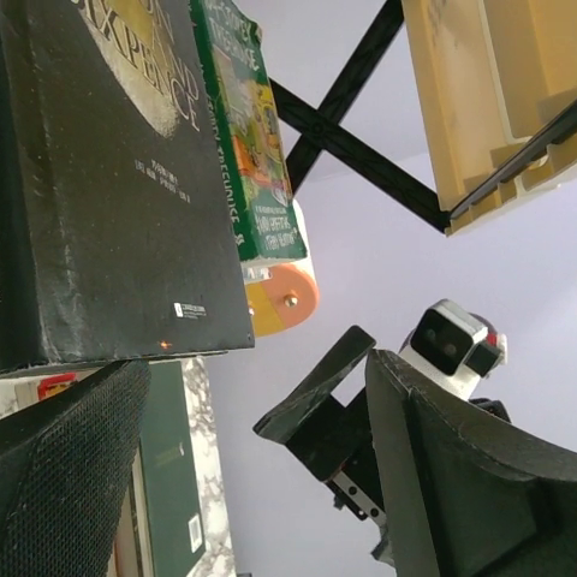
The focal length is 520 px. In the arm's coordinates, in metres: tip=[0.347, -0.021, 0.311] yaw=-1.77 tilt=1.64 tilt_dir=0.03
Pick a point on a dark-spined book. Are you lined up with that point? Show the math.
Dark-spined book: at (105, 271)
Going straight down, the gripper lands at: (172, 377)
Gap right in the picture ≈ -0.041 m
Gap up in the picture ≈ -0.001 m
Picture right, in the arm's axes = (cos(yaw), sin(yaw)) = (cos(-1.77), sin(-1.77)) = (-0.198, -0.980)
Picture up, in the arm's axes = (-sin(yaw), cos(yaw)) = (0.980, -0.198)
Move = gap right × picture right + gap up × picture up = -0.041 × (-0.198, -0.980) + (-0.001) × (0.980, -0.198) = (0.007, 0.040) m
Target = tip + move = (0.347, -0.021) + (0.007, 0.040) = (0.354, 0.019) m
Distance to move = √(0.007² + 0.040²) = 0.041 m
Lined up (within 0.02 m)? 0.041 ≥ 0.02, so no
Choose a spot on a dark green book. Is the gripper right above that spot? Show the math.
Dark green book: at (168, 481)
Going straight down, the gripper lands at: (172, 377)
Gap right in the picture ≈ 0.307 m
Gap up in the picture ≈ 0.197 m (as if seen from straight overhead; perspective puts the point's pixel below the landing spot)
Picture right, in the arm's axes = (cos(yaw), sin(yaw)) = (cos(-1.77), sin(-1.77)) = (-0.198, -0.980)
Picture up, in the arm's axes = (-sin(yaw), cos(yaw)) = (0.980, -0.198)
Move = gap right × picture right + gap up × picture up = 0.307 × (-0.198, -0.980) + 0.197 × (0.980, -0.198) = (0.132, -0.340) m
Target = tip + move = (0.347, -0.021) + (0.132, -0.340) = (0.479, -0.361) m
Distance to move = √(0.132² + (-0.340)²) = 0.365 m
Lined up (within 0.02 m)? 0.365 ≥ 0.02, so no
